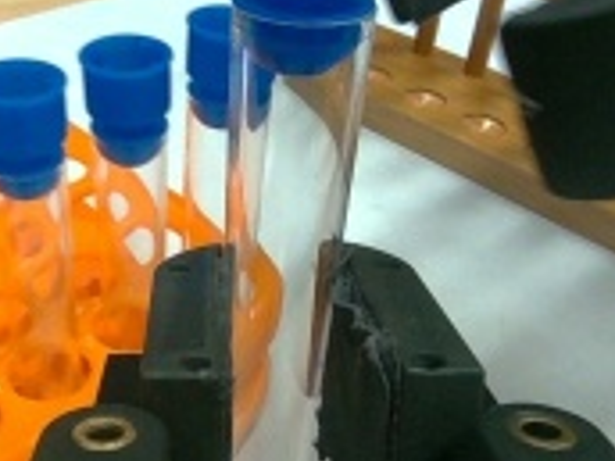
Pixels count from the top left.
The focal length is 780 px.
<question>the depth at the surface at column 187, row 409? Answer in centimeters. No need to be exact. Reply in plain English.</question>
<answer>The range from the camera to the surface at column 187, row 409 is 8 centimeters.</answer>
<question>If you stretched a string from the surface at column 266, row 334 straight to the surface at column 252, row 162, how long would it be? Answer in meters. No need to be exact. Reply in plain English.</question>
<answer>A straight line from the surface at column 266, row 334 to the surface at column 252, row 162 would be 0.02 meters long.</answer>
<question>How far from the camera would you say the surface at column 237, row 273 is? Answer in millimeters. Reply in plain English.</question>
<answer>In camera coordinates, the surface at column 237, row 273 has a depth of 79 millimeters.</answer>
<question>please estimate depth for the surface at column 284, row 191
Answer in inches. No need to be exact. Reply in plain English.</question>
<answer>From where the picture was taken, the surface at column 284, row 191 is about 3 inches away.</answer>
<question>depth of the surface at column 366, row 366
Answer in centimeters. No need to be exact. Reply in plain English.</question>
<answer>Along the camera's viewing axis, the surface at column 366, row 366 is 8 centimeters out.</answer>
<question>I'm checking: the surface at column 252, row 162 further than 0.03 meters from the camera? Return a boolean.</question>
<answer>true</answer>
